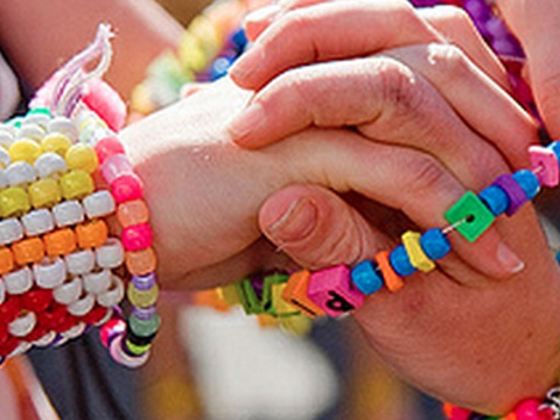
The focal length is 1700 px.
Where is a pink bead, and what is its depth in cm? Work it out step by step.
Position in the image: (334, 291)
Opposite edges: (312, 274), (357, 307)
Apparent size = sqrt((357 - 312)^2 + (307 - 274)^2) = 56 px
Real size: about 1.4 cm
Depth = focal length * real size / apparent size = 1700 * 1.4 / 56 = 42.5 cm
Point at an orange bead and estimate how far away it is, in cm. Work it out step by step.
Position in the image: (300, 293)
Opposite edges: (292, 274), (312, 316)
Apparent size = sqrt((312 - 292)^2 + (316 - 274)^2) = 47 px
Real size: about 1.2 cm
Depth = focal length * real size / apparent size = 1700 * 1.2 / 47 = 43.4 cm
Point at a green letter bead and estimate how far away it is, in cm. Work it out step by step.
Position in the image: (470, 216)
Opposite edges: (456, 202), (483, 232)
Apparent size = sqrt((483 - 456)^2 + (232 - 202)^2) = 40 px
Real size: about 1.0 cm
Depth = focal length * real size / apparent size = 1700 * 1.0 / 40 = 42.5 cm
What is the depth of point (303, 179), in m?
0.433
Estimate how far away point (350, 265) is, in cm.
43.6
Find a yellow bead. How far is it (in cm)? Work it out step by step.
Position in the image: (417, 252)
Opposite edges: (405, 232), (428, 272)
Apparent size = sqrt((428 - 405)^2 + (272 - 232)^2) = 46 px
Real size: about 1.2 cm
Depth = focal length * real size / apparent size = 1700 * 1.2 / 46 = 44.3 cm
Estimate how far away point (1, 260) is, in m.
0.410
